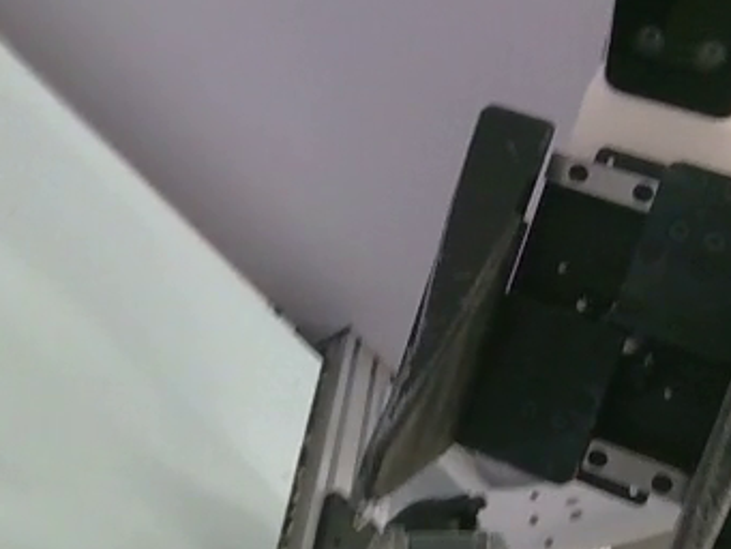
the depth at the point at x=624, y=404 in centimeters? 23.8cm
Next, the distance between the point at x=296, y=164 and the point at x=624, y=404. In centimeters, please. 62.2cm
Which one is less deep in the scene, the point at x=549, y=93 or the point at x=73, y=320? The point at x=73, y=320
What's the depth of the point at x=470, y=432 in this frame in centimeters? 24.7cm
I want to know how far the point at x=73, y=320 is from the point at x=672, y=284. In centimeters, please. 40.6cm
